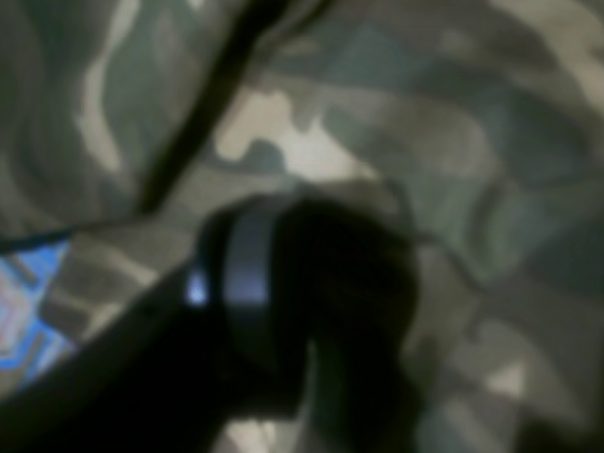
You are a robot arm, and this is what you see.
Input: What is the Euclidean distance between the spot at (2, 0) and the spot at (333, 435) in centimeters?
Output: 12.4
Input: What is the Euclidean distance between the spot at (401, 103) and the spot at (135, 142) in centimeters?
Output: 5.7
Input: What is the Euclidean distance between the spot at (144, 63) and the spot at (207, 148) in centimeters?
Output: 2.0
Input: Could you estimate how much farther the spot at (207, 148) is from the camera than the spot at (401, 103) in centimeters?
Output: 2.2
